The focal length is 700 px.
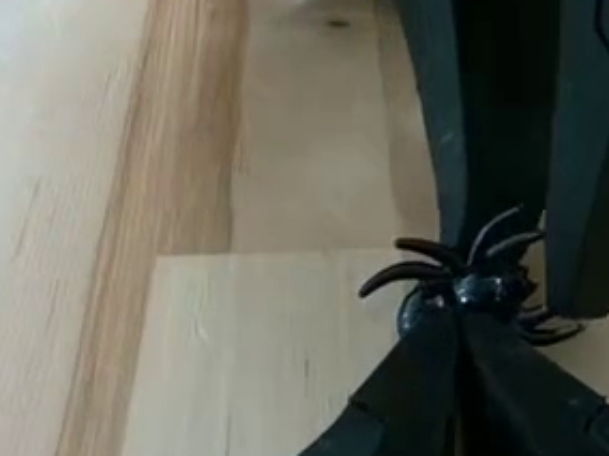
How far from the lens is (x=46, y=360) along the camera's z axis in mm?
117

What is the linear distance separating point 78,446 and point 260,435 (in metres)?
0.03

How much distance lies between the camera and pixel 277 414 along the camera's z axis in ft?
0.35

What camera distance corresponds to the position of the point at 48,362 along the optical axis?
117 millimetres

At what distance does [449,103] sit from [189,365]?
60mm

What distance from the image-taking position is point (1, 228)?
136 mm

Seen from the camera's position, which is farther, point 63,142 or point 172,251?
point 63,142

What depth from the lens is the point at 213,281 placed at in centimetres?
12.5

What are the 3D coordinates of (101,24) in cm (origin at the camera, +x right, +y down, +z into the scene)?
(-4.9, -5.0, 17.8)

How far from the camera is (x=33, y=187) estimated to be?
0.14 metres

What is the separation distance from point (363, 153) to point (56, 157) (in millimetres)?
62

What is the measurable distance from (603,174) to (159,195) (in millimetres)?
84

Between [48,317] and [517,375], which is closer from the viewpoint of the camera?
[517,375]

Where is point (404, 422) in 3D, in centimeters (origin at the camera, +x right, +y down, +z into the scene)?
(1.0, 2.0, 6.9)

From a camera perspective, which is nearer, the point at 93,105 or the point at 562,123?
the point at 562,123

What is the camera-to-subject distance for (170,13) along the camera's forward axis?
180mm

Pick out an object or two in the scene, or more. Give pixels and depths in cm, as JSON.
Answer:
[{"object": "small black spider trinket", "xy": [466, 281], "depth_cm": 11.2}]

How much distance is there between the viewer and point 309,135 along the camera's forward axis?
0.15 m
